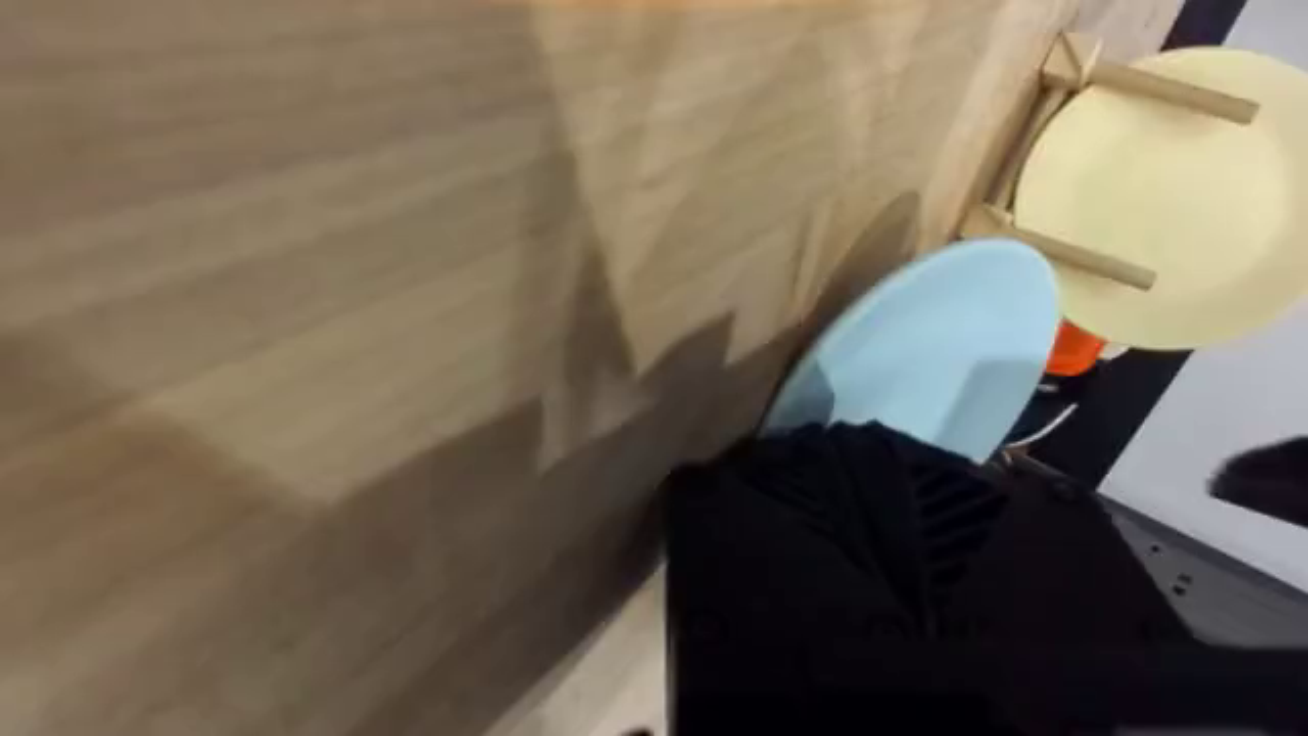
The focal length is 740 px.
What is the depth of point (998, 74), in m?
0.237
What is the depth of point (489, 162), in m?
0.068
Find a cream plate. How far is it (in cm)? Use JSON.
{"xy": [1165, 195], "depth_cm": 28.8}
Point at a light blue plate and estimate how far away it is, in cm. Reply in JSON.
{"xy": [920, 348], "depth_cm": 20.7}
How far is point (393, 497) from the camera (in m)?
0.080
